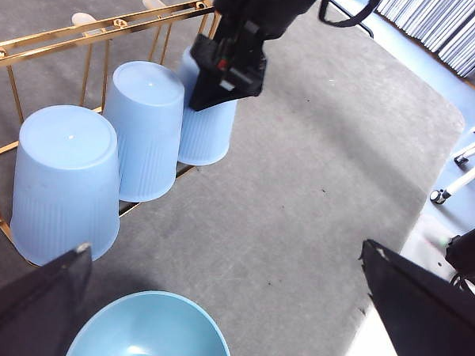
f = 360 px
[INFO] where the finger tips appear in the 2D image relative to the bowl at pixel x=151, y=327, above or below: above
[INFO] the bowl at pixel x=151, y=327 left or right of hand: left
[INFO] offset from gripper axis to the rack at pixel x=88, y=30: left by 10.2cm / up by 7.2cm
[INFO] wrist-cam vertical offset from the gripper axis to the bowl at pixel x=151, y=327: down by 15.8cm
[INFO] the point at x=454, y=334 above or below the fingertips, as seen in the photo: below
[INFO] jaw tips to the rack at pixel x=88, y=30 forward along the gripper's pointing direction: 17.4cm
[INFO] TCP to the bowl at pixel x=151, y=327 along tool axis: 12.8cm
